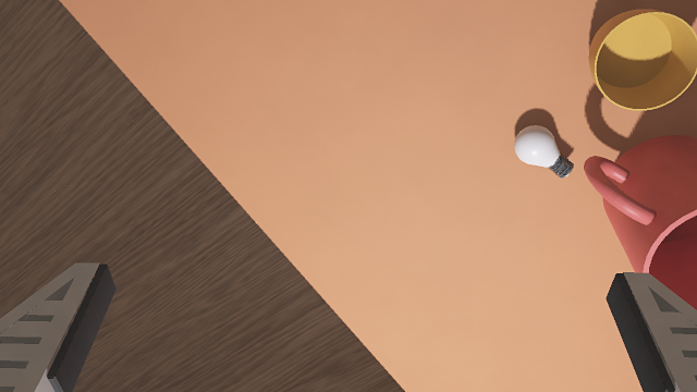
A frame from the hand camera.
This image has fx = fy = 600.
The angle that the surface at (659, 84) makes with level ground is 81 degrees.
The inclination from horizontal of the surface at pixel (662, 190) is 90 degrees.
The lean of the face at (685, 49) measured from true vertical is 5 degrees.
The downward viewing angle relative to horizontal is 64 degrees.
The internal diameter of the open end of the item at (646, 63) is 2 in.
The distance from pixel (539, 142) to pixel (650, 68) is 3 in.
